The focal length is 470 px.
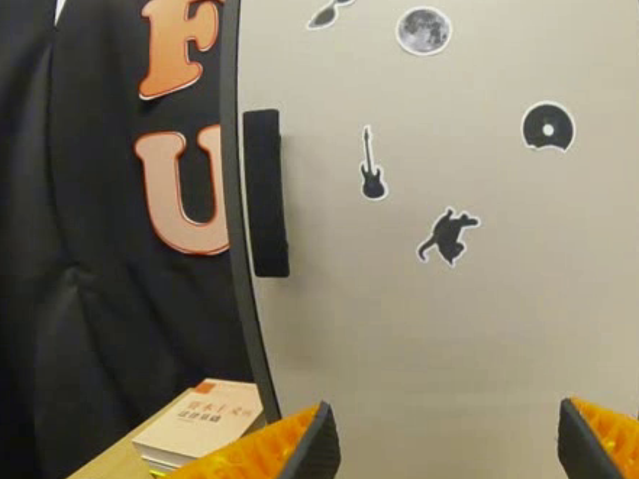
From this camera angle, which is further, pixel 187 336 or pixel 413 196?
pixel 187 336

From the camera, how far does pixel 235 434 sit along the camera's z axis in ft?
1.786

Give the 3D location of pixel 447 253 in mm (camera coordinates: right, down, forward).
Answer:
(93, 13, 342)

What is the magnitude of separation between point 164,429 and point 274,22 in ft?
1.809

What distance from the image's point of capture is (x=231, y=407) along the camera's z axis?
0.617 meters

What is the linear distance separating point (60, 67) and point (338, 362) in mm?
1067

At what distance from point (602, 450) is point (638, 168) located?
289 mm

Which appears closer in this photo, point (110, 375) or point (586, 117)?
point (586, 117)

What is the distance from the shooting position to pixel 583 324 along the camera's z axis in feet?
1.061

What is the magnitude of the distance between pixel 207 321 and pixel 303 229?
2.276 feet

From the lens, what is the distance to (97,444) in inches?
38.96

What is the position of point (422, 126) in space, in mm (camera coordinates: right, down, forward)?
(73, -95, 333)

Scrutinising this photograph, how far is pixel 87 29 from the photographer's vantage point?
3.114 feet

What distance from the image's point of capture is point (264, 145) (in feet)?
1.130

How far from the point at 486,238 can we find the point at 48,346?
1034 millimetres

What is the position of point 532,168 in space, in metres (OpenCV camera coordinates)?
(0.154, -0.059, 0.317)

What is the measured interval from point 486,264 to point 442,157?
0.319 ft

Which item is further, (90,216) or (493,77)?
(90,216)

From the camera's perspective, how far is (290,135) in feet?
1.173

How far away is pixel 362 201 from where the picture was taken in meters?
0.351

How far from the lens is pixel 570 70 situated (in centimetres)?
29.9
